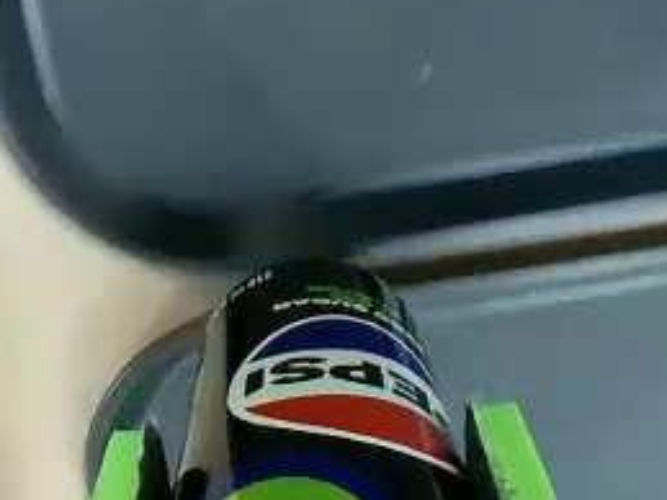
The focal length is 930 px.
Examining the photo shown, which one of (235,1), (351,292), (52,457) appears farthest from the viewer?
(52,457)

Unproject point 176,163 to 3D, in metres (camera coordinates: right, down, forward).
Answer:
(-0.040, -0.022, 0.238)

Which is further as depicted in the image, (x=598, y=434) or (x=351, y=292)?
(x=598, y=434)

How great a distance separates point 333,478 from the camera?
126 mm

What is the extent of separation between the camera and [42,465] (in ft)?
0.91

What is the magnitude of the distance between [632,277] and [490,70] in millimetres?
75

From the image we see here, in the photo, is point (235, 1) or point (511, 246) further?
point (511, 246)

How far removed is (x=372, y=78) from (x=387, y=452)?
122mm

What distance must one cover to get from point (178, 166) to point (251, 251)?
30 mm

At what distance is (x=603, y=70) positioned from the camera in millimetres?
235

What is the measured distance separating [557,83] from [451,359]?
84 mm

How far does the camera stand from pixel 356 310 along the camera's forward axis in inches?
7.09

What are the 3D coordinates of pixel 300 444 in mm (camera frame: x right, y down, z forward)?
(-5, 29, 136)

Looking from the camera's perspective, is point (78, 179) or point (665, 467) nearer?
point (78, 179)

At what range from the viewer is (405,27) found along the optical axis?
0.23 metres

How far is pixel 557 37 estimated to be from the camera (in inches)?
9.11

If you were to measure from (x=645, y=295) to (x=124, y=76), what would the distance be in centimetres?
15.8

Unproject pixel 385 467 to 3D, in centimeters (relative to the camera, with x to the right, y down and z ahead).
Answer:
(0.7, 3.1, 13.0)

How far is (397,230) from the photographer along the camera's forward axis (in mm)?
249

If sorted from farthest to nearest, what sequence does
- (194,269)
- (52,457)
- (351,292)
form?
(52,457) > (194,269) > (351,292)

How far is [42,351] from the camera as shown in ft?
0.85

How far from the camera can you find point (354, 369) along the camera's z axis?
0.16m

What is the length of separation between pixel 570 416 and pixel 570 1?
0.410 feet
